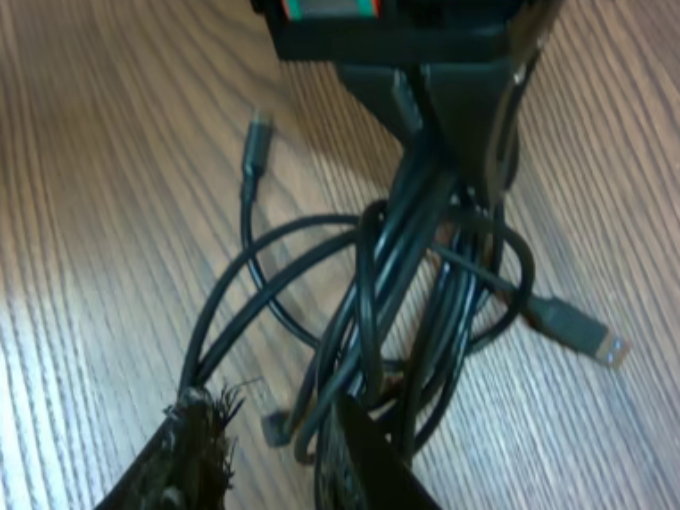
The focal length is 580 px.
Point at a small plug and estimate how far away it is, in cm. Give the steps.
Position in the image: (557, 318)
Edges: (529, 306), (624, 354)
Size in the image = sqrt((624 - 529)^2 + (354 - 306)^2) = 106 px
Physical size ≈ 4.3 cm
Distance = focal length * physical size / size in the image = 580 * 4.3 / 106 = 23.5 cm
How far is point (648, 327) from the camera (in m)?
0.233
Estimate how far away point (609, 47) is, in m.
0.263
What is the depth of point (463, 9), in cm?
14.2
